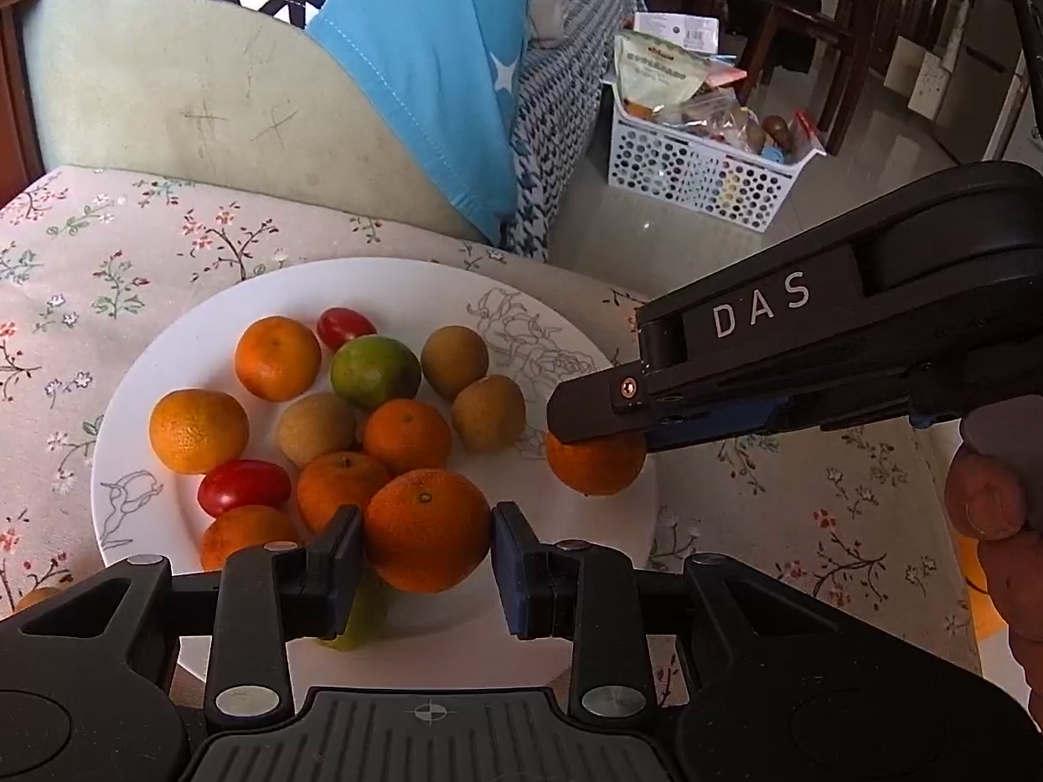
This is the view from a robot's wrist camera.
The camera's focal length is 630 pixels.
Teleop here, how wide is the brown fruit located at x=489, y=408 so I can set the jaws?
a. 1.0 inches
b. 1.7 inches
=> a
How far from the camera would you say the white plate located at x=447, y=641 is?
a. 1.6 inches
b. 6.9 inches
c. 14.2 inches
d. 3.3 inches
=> b
